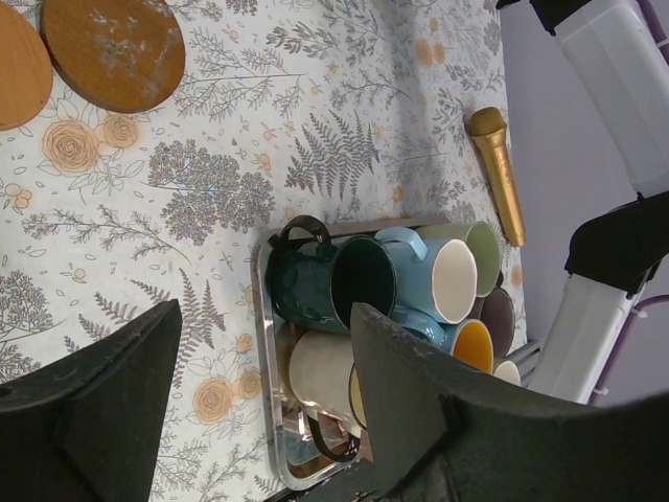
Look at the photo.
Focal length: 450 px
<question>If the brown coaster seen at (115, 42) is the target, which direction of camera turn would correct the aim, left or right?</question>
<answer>left</answer>
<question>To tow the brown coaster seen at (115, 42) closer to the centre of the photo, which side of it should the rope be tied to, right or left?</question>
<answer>right</answer>
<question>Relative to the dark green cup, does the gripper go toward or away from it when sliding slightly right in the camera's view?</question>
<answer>toward</answer>
